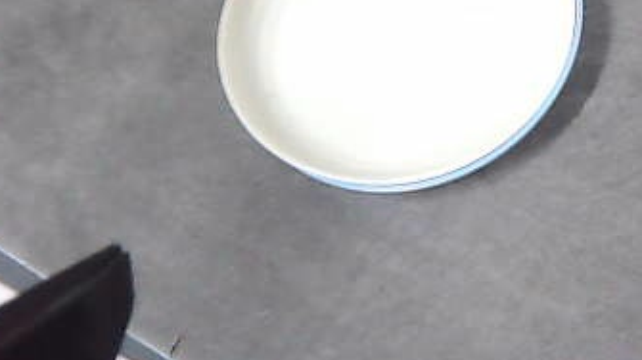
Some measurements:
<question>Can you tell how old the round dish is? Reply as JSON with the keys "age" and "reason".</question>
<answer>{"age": null, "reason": "I can't tell an object's age from this photo."}</answer>
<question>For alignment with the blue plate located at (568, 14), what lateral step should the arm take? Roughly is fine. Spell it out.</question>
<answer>Right by six centimetres.</answer>
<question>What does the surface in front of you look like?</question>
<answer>It is a mottled grey, mostly flat surface.</answer>
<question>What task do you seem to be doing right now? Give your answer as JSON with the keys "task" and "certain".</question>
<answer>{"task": "possibly moving near a round dish to pick it up or put something in it", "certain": false}</answer>
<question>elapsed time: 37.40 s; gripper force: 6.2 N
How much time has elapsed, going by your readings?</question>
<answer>The elapsed time is 37.40 s.</answer>
